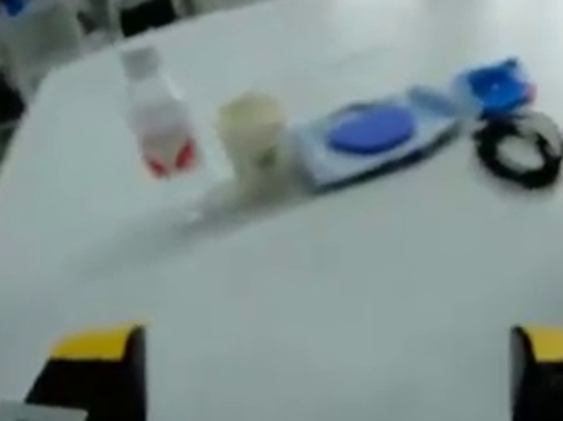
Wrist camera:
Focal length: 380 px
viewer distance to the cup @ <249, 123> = 33.6 centimeters
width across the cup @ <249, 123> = 5.7 centimeters
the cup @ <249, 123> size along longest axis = 9.9 centimeters
